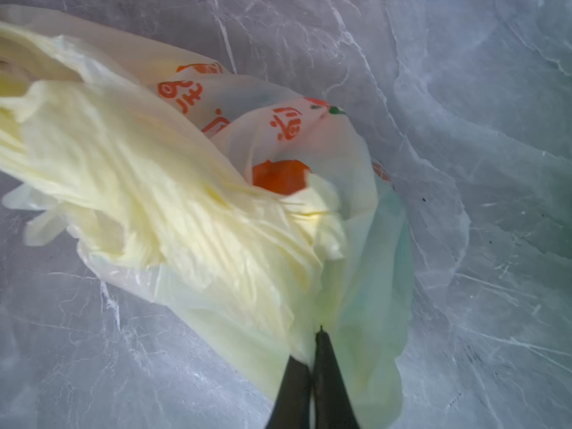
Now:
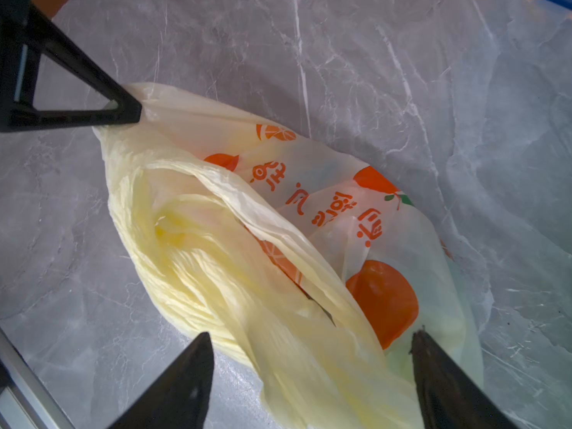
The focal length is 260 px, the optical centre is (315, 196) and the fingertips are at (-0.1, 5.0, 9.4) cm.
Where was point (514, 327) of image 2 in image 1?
[498, 245]
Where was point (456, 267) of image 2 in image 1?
[423, 194]
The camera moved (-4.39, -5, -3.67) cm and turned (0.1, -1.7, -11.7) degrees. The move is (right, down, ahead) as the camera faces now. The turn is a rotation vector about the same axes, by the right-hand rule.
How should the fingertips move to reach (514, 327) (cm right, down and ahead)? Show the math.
In image 1: (498, 245)
Lens distortion: small, but non-square pixels can throw off triangulation
Estimated depth ≈ 25.6 cm
Right of the camera ≈ 19.7 cm
Down from the camera ≈ 12.1 cm
Offset = (right, down, depth) - fingertips = (19.7, 12.1, 25.6) - (-0.1, 5.0, 9.4) = (19.8, 7.1, 16.2) cm
Is that point where the fingertips would close? no
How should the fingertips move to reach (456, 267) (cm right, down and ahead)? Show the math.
In image 1: (423, 194)
Lens distortion: small, but non-square pixels can throw off triangulation
Estimated depth ≈ 27.3 cm
Right of the camera ≈ 14.9 cm
Down from the camera ≈ 7.0 cm
Offset = (right, down, depth) - fingertips = (14.9, 7.0, 27.3) - (-0.1, 5.0, 9.4) = (15.0, 2.0, 17.9) cm
Is that point where the fingertips would close? no
